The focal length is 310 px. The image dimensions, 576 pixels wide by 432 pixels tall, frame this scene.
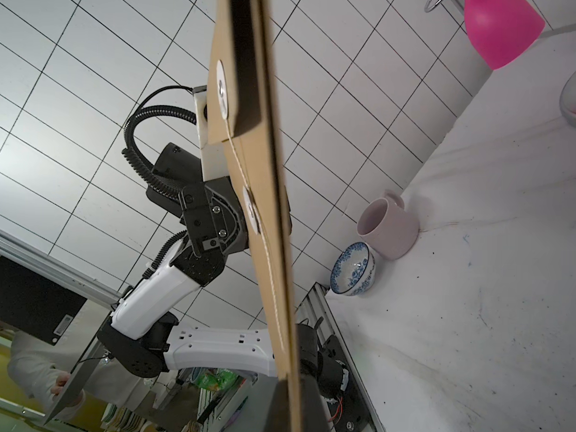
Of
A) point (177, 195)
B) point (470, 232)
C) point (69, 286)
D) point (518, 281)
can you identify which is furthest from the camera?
point (69, 286)

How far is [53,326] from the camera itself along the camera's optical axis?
969mm

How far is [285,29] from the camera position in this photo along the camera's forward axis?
70.1 centimetres

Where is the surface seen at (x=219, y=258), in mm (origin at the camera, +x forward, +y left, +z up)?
(420, 92, -53)

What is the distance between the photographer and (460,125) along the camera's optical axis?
2.355ft

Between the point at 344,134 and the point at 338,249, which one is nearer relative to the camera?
the point at 344,134

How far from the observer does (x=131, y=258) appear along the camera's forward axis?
30.78 inches

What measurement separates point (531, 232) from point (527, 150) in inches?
6.40

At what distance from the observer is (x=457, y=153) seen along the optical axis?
0.673 meters

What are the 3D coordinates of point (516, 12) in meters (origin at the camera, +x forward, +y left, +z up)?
(0.445, -0.332, 0.275)

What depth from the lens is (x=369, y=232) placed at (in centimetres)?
69.5

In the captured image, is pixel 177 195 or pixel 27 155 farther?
pixel 27 155

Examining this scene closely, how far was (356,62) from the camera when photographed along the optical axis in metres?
0.740

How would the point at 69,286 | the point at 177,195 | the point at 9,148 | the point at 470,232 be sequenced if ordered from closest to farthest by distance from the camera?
1. the point at 177,195
2. the point at 470,232
3. the point at 9,148
4. the point at 69,286

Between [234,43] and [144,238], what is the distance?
0.793 m

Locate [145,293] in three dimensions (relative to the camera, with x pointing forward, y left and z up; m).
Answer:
(0.469, 0.211, -0.107)

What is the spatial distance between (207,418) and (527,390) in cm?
93.0

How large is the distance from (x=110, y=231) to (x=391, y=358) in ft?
2.202

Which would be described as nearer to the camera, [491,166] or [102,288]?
[491,166]

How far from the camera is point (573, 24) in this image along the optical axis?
585mm

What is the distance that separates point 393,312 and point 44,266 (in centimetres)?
78.8

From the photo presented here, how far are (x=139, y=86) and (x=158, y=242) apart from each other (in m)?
0.336

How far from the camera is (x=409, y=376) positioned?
47.9cm
